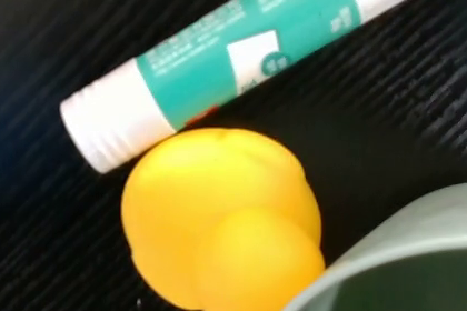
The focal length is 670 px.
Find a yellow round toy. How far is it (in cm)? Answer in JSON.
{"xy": [222, 229], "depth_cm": 14.8}
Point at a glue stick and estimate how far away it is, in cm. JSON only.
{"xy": [239, 47], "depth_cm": 15.3}
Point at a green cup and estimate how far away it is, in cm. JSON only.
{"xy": [417, 303], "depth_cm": 17.7}
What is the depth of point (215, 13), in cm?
15.5
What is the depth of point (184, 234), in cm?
15.9
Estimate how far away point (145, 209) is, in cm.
16.1
